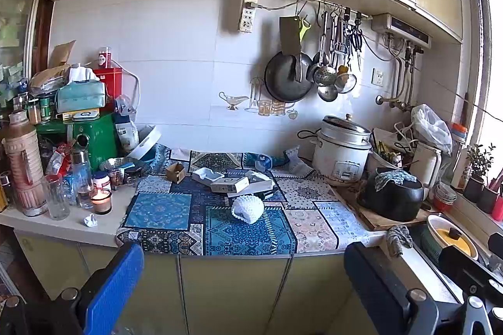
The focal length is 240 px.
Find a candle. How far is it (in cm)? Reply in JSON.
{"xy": [101, 200], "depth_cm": 62.1}
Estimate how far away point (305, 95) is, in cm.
99.8
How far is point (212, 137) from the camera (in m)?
1.064
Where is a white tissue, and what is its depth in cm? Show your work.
Position in the image: (248, 208)
Opposite edges: (241, 220), (253, 195)
Size in the image = √((253 − 241)² + (220 − 195)²) = 28 px
Actual size ≈ 8.2 cm
Depth = focal length × actual size / size in the image = 240 × 8.2 / 28 = 70.3 cm
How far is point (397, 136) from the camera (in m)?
1.021
